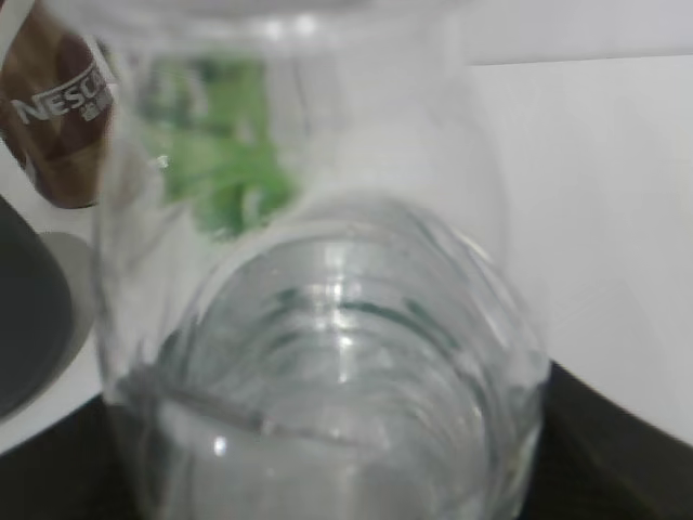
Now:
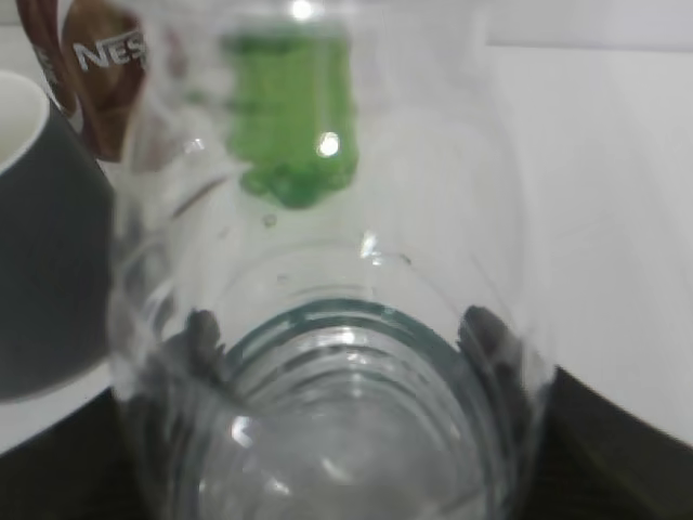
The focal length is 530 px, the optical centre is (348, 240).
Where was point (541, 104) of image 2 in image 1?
[505, 117]
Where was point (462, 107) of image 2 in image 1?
[424, 127]
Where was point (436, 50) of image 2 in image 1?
[404, 72]
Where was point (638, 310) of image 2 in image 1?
[585, 329]
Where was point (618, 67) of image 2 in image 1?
[591, 71]
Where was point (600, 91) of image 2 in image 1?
[568, 98]
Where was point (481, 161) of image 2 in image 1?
[436, 181]
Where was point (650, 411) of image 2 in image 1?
hidden
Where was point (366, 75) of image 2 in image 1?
[332, 103]
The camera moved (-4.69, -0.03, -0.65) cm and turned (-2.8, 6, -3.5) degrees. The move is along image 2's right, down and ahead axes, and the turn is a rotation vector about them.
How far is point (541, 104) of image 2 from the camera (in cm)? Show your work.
In image 1: (505, 117)
Lens distortion: small
With the camera's turn undone = (505, 117) rotated by (2.8, -6, 3.5) degrees = (456, 101)
Parallax in x = 456 - 541 = -85 px
Pixels from centre = 456 - 348 = 108 px
Depth = (focal length * move right - pixels from centre * move ahead) / parallax = (530 * (-4.69) - 108 * (-0.65)) / (-85) = (-2485.7 - (-70.2)) / (-85) = -2415.5 / (-85) = 28.4 cm
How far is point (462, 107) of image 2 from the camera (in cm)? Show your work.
In image 1: (424, 127)
Lens distortion: small
With the camera's turn undone = (424, 127) rotated by (2.8, -6, 3.5) degrees = (376, 104)
Parallax in x = 376 - 462 = -86 px
Pixels from centre = 376 - 348 = 28 px
Depth = (focal length * move right - pixels from centre * move ahead) / parallax = (530 * (-4.69) - 28 * (-0.65)) / (-86) = (-2485.7 - (-18.2)) / (-86) = -2467.5 / (-86) = 28.7 cm
